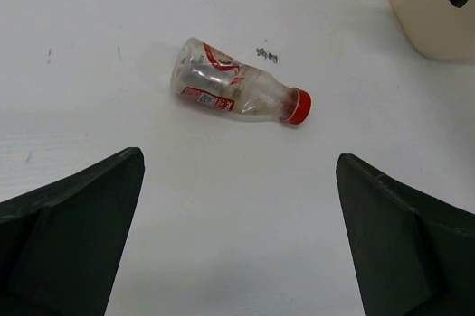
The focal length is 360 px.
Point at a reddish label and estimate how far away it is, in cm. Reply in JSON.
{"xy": [208, 98], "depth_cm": 35.0}
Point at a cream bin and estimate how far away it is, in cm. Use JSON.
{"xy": [442, 18], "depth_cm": 50.0}
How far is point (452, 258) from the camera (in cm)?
6.4
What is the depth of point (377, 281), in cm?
10.2
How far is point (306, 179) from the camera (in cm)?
39.4
